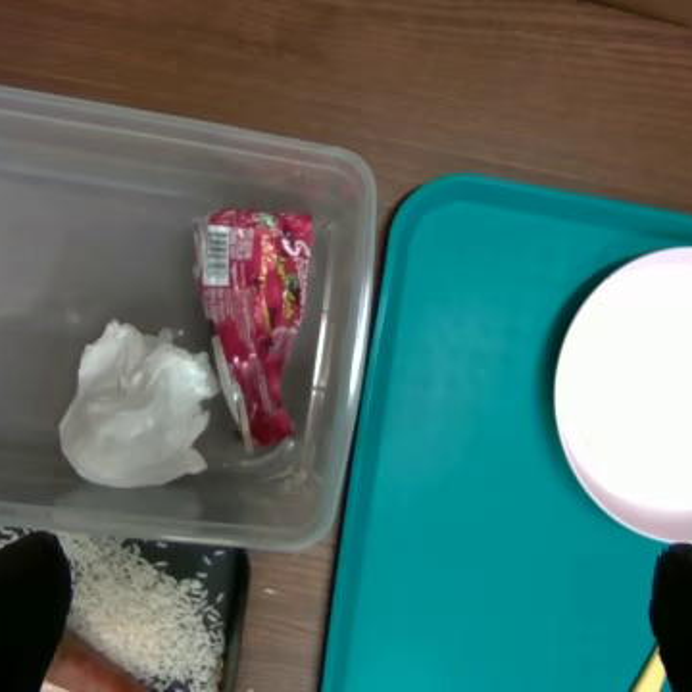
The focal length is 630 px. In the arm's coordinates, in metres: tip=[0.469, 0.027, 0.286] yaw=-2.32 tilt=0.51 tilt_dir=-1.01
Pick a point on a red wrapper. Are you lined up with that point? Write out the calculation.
Red wrapper: at (262, 318)
Where the gripper would land: (296, 426)
Gap right in the image ~ -0.019 m
Gap up in the image ~ 0.060 m
Image right, in the arm's axes = (cos(yaw), sin(yaw)) = (cos(-2.32), sin(-2.32)) = (-0.681, -0.732)
Image up, in the arm's axes = (-sin(yaw), cos(yaw)) = (0.732, -0.681)
Move = gap right * image right + gap up * image up = -0.019 * (-0.681, -0.732) + 0.060 * (0.732, -0.681) = (0.057, -0.027) m
Target = tip + move = (0.469, 0.027) + (0.057, -0.027) = (0.526, 0.000) m
Distance to move = sqrt(0.057**2 + (-0.027)**2) = 0.063 m
Lined up (within 0.02 m)? 0.063 >= 0.02, so no
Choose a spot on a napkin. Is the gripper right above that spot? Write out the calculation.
Napkin: at (141, 406)
Where the gripper would land: (296, 426)
Gap right in the image ~ -0.078 m
Gap up in the image ~ 0.012 m
Image right, in the arm's axes = (cos(yaw), sin(yaw)) = (cos(-2.32), sin(-2.32)) = (-0.681, -0.732)
Image up, in the arm's axes = (-sin(yaw), cos(yaw)) = (0.732, -0.681)
Move = gap right * image right + gap up * image up = -0.078 * (-0.681, -0.732) + 0.012 * (0.732, -0.681) = (0.062, 0.049) m
Target = tip + move = (0.469, 0.027) + (0.062, 0.049) = (0.531, 0.076) m
Distance to move = sqrt(0.062**2 + 0.049**2) = 0.079 m
Lined up (within 0.02 m)? 0.079 >= 0.02, so no
